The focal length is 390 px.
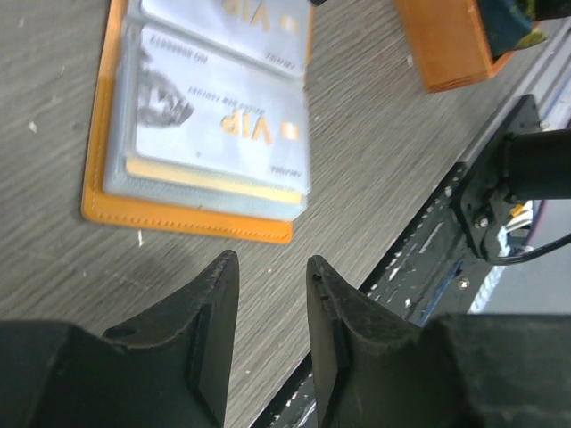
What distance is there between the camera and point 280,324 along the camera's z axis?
211 mm

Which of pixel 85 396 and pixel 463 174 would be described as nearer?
pixel 85 396

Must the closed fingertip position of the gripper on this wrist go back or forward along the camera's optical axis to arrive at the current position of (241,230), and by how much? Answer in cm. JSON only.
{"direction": "forward", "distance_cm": 3.7}

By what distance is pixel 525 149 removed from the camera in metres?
0.344

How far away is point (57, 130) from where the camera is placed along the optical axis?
142 mm

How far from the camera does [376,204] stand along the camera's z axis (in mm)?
263

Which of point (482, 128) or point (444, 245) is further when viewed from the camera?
point (482, 128)

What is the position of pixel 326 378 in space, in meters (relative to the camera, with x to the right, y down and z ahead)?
(0.009, 0.037, 0.087)

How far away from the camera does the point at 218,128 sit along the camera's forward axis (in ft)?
0.534

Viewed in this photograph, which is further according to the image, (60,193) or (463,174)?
(463,174)

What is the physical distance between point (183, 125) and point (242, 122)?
2.9 centimetres

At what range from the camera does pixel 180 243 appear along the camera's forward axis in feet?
0.571

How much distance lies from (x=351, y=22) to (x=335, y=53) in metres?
0.027

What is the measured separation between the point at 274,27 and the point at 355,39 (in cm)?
7.8

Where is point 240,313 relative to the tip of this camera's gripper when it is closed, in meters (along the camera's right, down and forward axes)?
(-0.017, 0.032, 0.046)

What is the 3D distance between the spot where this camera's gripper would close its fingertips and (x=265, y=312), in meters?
0.065

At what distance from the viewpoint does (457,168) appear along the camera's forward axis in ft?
1.100

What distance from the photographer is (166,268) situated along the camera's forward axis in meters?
0.170

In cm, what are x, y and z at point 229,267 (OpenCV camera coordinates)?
(-1.8, 1.8, 12.6)

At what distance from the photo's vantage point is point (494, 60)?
0.271 meters

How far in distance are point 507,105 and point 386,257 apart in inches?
9.62

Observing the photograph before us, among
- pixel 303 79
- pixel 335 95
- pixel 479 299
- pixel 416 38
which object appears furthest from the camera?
pixel 479 299

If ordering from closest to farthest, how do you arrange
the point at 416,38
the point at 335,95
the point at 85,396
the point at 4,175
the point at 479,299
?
the point at 85,396 → the point at 4,175 → the point at 335,95 → the point at 416,38 → the point at 479,299

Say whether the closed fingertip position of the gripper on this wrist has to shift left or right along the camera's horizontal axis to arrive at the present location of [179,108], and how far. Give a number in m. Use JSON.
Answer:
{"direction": "left", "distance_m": 0.036}

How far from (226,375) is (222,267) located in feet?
0.106

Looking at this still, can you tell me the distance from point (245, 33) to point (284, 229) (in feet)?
0.320

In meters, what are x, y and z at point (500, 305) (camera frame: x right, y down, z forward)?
(0.213, 0.091, 0.384)
